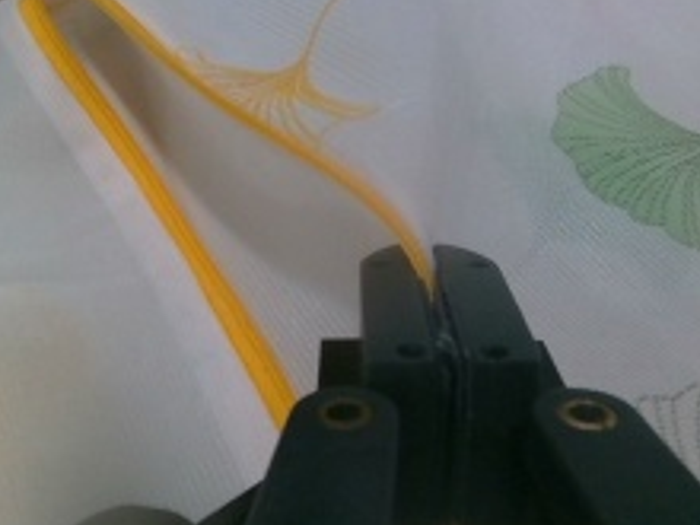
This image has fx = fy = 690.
Estimate the camera's range to the surface at column 278, row 319. Round it.

The camera is 14 cm from the surface at column 278, row 319.

How far is the surface at column 676, row 7 from the surface at column 297, row 17? Round it.

Around 10 cm.

Which one is more distant from the lens: the surface at column 507, row 233 or the surface at column 383, row 335?

The surface at column 507, row 233 is further.

depth of the surface at column 297, row 17
Round it.

It's 19 cm away.

